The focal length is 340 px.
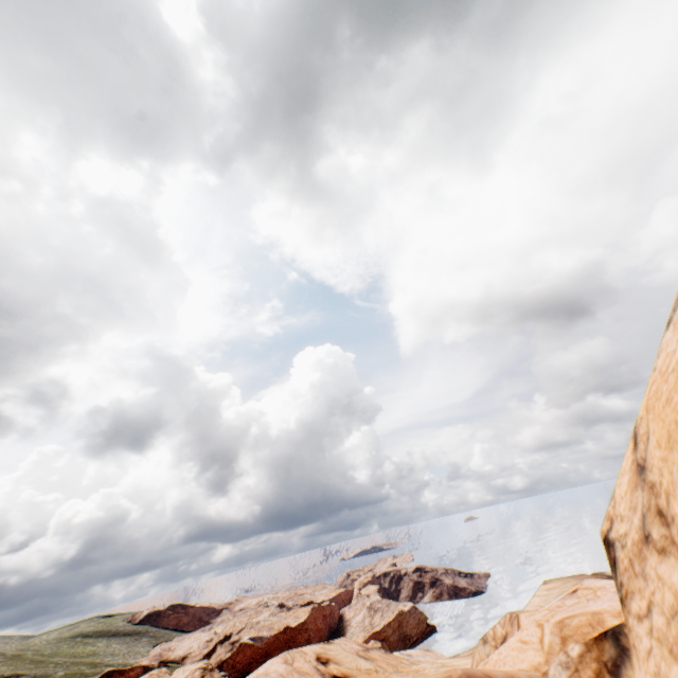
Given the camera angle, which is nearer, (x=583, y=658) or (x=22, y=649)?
(x=583, y=658)

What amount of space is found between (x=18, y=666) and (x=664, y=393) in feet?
344

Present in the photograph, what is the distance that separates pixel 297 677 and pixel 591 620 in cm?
1311

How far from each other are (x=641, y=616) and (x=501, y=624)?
9.99 meters

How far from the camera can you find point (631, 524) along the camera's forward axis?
5039 millimetres

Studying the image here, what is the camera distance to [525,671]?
8.43 m

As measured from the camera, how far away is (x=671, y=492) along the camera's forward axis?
398 centimetres

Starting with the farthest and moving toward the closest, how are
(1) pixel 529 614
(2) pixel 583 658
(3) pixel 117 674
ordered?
(3) pixel 117 674, (1) pixel 529 614, (2) pixel 583 658

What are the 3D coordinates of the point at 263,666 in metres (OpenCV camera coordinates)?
(-3.53, 15.27, 15.79)

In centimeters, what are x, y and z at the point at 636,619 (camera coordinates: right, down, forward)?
(400, 377, 456)

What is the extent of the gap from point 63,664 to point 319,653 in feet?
283

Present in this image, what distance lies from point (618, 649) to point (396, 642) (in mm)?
96430

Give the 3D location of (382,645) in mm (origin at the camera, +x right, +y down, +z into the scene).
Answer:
(9419, 65703, 72625)

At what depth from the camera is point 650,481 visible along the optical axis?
185 inches

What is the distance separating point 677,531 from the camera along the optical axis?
12.5ft

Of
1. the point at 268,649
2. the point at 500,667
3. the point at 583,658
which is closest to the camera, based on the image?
the point at 583,658

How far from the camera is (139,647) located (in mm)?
79625

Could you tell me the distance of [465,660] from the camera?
16.5 meters

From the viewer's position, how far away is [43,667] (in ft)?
209

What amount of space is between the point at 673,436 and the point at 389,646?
9805cm

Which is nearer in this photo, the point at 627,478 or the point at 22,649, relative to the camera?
the point at 627,478

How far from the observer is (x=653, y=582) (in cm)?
430
